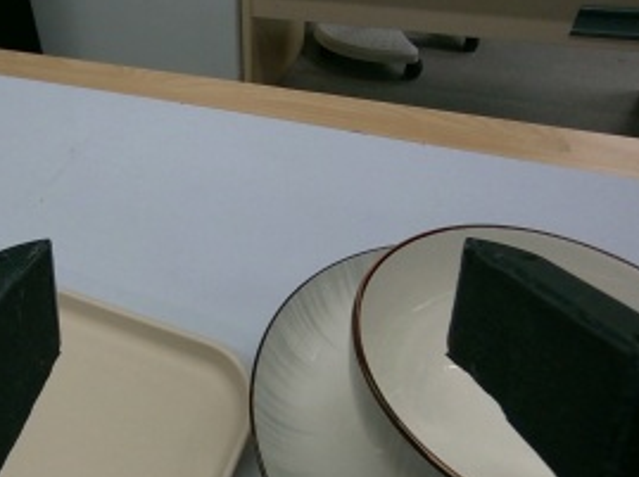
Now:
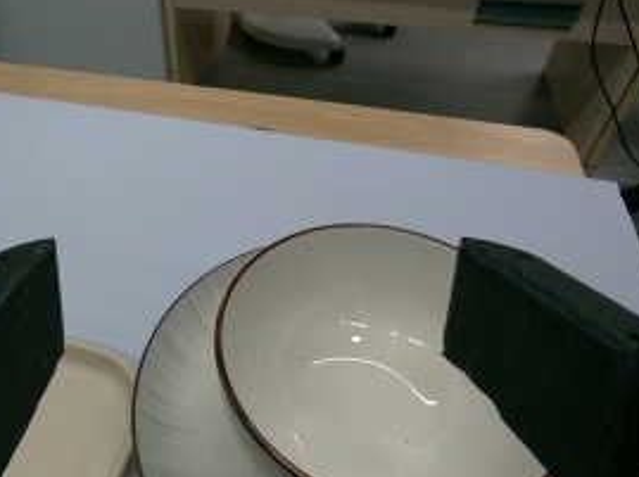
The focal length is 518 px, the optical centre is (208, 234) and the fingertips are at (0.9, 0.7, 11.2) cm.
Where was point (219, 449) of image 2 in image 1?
[336, 451]
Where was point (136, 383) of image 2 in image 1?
[252, 377]
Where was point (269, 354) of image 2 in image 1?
[396, 356]
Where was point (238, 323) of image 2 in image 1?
[370, 320]
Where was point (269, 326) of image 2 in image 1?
[397, 326]
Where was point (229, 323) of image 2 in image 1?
[364, 317]
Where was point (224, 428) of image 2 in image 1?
[347, 427]
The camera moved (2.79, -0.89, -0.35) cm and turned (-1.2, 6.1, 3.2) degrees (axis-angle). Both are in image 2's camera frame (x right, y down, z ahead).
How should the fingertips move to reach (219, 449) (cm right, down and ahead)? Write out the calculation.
Match in image 1: (336, 451)
Lens distortion: small
Corrected for the turn = (336, 451) rotated by (1.2, -6.1, -3.2) degrees = (289, 428)
Shift in x = 289 - 219 = 70 px
Pixels from centre = 289 - 208 = 81 px
Depth = (focal length · move right - pixels from centre · move ahead) / shift = (518 · 2.79 - 81 · (-0.35)) / 70 = (1445.22 - (-28.35)) / 70 = 1473.57 / 70 = 21.1 cm
Right of the camera = (x - centre x) · depth / focal length = (219 - 208) · 21.1 / 518 = 0.4 cm
Down from the camera = (y - centre y) · depth / focal length = (449 - 234) · 21.1 / 518 = 8.8 cm
Offset = (right, down, depth) - fingertips = (0.4, 8.8, 21.1) - (0.9, 0.7, 11.2) = (-0.5, 8.1, 9.9) cm
If I closed now, would that point be between the fingertips? no
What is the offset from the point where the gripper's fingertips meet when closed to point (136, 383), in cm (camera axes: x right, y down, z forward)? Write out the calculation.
Match in image 1: (252, 377)
Lens distortion: small
Corrected for the turn = (252, 377) rotated by (1.2, -6.1, -3.2) degrees = (204, 364)
Shift in x = 204 - 136 = 68 px
Pixels from centre = 204 - 208 = -4 px
Depth = (focal length · move right - pixels from centre · move ahead) / shift = (518 · 2.79 - (-4) · (-0.35)) / 68 = (1445.22 - 1.4) / 68 = 1443.82 / 68 = 21.2 cm
Right of the camera = (x - centre x) · depth / focal length = (136 - 208) · 21.2 / 518 = -2.9 cm
Down from the camera = (y - centre y) · depth / focal length = (383 - 234) · 21.2 / 518 = 6.1 cm
Offset = (right, down, depth) - fingertips = (-2.9, 6.1, 21.2) - (0.9, 0.7, 11.2) = (-3.8, 5.4, 10.0) cm
If I closed now, would that point be between the fingertips? no
